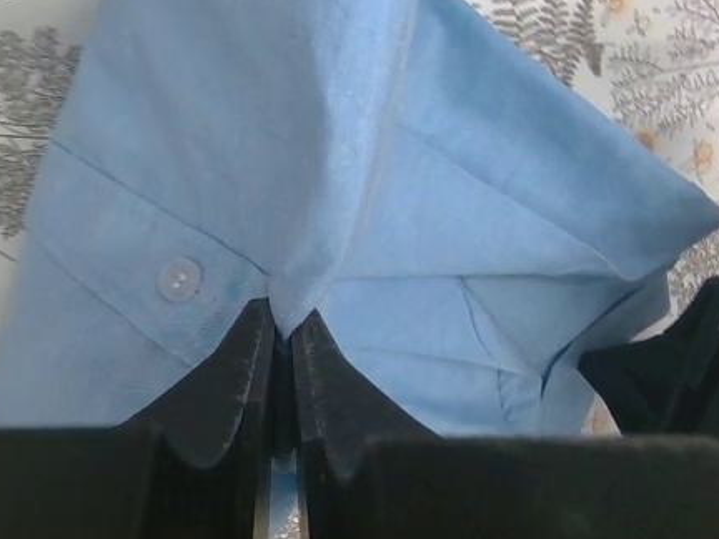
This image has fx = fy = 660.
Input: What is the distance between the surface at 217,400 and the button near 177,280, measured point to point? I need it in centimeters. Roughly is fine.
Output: Somewhere around 15 centimeters.
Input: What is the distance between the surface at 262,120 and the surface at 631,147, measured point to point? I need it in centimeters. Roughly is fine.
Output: Somewhere around 19 centimeters.
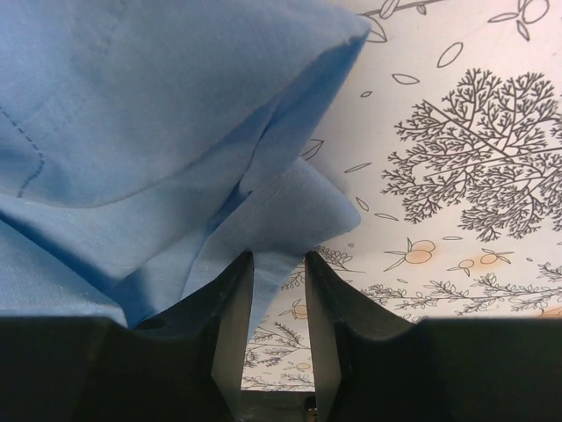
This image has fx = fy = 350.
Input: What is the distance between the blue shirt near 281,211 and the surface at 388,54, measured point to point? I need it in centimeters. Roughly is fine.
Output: Somewhere around 6 centimeters.
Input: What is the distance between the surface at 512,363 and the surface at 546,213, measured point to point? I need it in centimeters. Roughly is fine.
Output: Somewhere around 13 centimeters.
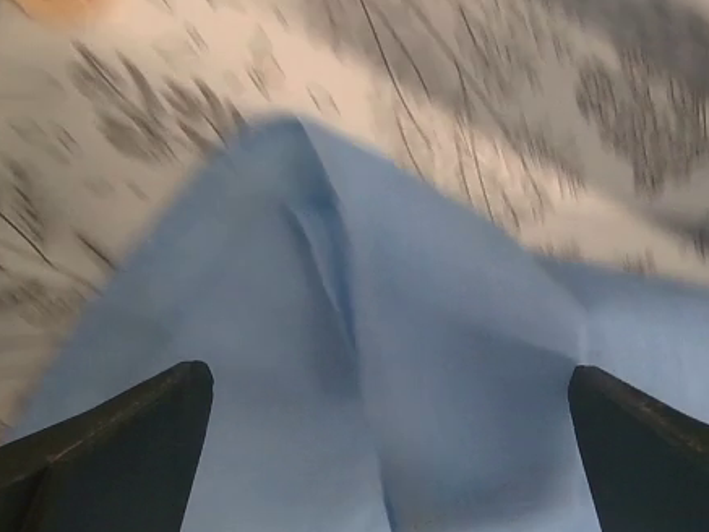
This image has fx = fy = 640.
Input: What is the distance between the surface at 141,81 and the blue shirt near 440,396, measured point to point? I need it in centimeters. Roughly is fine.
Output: Somewhere around 12 centimeters.
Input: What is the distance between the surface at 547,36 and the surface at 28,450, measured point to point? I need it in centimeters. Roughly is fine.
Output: Somewhere around 17 centimeters.
